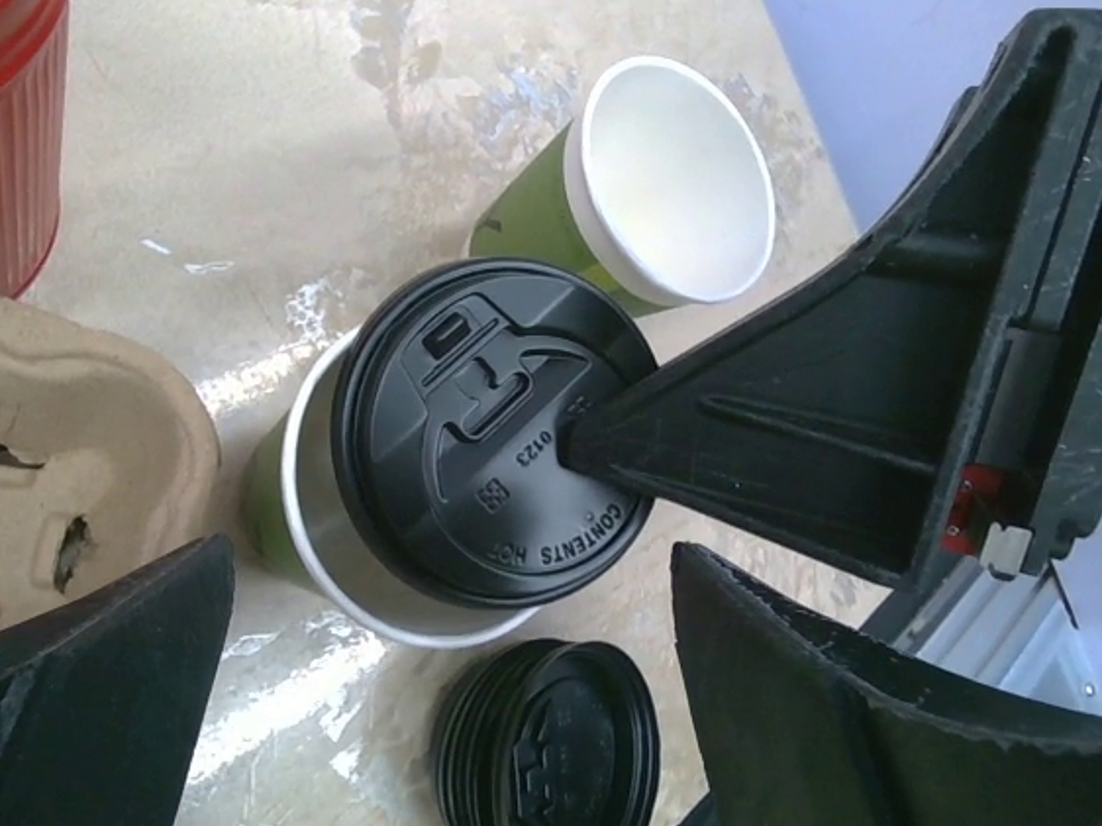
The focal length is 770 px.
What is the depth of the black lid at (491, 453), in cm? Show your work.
True span ~ 8.2 cm
Endpoints: (485, 606), (499, 259)
Span in pixels = sqrt((499 - 485)**2 + (606 - 259)**2) = 347 px
Depth = focal length * true span / span in pixels = 770 * 8.2 / 347 = 18.2 cm
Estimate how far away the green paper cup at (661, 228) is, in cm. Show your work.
True span ~ 8.2 cm
Endpoints: (556, 139), (737, 294)
Span in pixels = sqrt((737 - 556)**2 + (294 - 139)**2) = 238 px
Depth = focal length * true span / span in pixels = 770 * 8.2 / 238 = 26.5 cm
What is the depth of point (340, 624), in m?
0.29
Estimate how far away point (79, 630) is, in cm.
9.7
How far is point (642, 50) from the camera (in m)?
0.42
